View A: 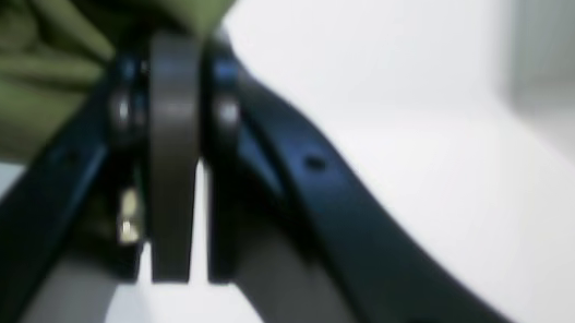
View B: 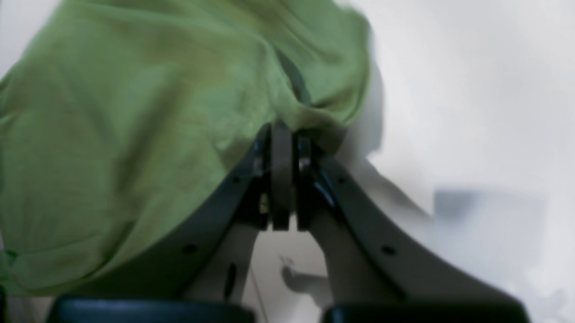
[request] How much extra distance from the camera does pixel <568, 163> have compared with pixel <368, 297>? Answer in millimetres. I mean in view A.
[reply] Roughly 365 millimetres farther from the camera.
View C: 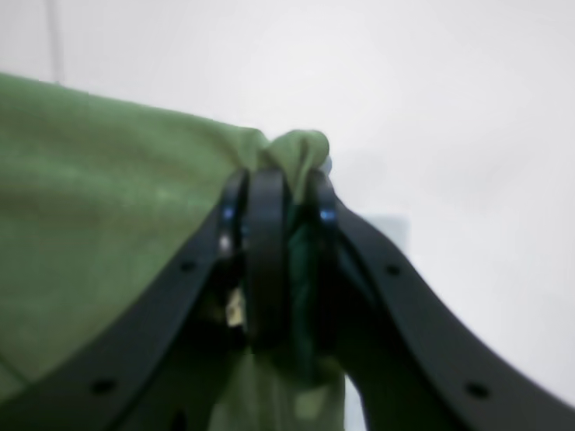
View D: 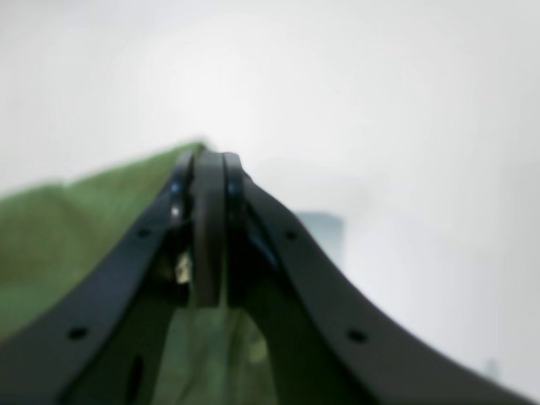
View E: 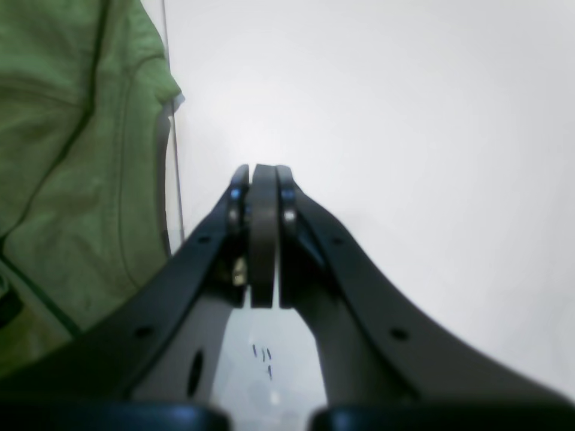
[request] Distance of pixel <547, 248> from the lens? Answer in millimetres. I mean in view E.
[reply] The depth is 169 millimetres.
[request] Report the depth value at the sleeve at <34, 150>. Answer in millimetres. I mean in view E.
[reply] It's roughly 143 millimetres from the lens.
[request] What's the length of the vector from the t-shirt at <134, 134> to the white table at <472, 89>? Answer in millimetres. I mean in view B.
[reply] I'd say 195 millimetres.
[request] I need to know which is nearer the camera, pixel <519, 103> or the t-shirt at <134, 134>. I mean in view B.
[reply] Pixel <519, 103> is in front.
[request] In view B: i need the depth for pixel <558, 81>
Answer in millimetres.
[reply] Roughly 98 millimetres.
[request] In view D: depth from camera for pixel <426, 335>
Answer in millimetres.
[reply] Pixel <426, 335> sits about 145 millimetres away.
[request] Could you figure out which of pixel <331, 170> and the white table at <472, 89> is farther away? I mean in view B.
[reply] It's the white table at <472, 89>.
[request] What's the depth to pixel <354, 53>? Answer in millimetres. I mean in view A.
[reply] I'd say 382 millimetres.
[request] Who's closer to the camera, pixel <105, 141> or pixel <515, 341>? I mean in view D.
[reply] Pixel <105, 141> is nearer the lens.
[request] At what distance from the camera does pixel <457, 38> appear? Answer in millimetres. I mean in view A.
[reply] Somewhere near 406 millimetres.
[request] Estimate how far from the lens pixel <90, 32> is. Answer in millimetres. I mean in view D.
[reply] Somewhere near 123 millimetres.
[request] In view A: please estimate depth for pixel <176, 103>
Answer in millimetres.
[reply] Depth: 93 millimetres.
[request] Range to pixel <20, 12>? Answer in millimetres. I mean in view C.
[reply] I'd say 131 millimetres.
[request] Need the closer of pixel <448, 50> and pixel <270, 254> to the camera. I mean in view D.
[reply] Pixel <270, 254> is closest.
